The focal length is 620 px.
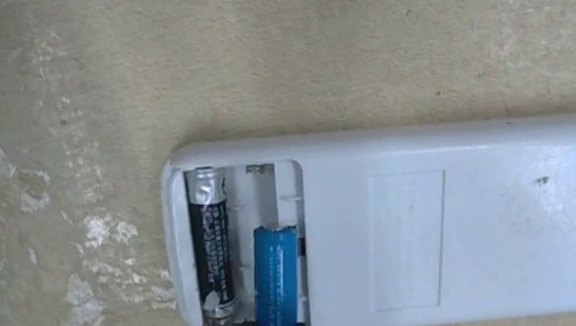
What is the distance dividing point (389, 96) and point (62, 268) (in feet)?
0.327

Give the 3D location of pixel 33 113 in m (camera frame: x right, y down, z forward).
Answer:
(-0.063, -0.012, 0.156)

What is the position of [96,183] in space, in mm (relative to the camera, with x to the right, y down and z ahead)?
(-50, 6, 162)

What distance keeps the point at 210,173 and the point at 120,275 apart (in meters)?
0.046

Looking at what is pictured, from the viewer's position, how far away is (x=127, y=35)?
0.152 metres

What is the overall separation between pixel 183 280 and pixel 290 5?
7.3 centimetres

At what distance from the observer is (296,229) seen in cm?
14.3

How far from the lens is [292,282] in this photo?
0.465ft

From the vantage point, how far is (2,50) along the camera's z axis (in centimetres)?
15.1

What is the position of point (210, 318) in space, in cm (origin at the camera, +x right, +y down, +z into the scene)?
(-2.1, 4.1, 16.2)

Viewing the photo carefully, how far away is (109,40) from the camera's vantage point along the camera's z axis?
152 millimetres

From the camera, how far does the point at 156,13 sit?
0.151m

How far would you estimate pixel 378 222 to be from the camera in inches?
6.00

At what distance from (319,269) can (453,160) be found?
4.2 cm

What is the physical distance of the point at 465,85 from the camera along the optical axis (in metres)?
0.162

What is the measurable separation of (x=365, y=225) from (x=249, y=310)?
4.0cm

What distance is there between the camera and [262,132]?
0.162 meters

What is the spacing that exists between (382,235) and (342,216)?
11mm
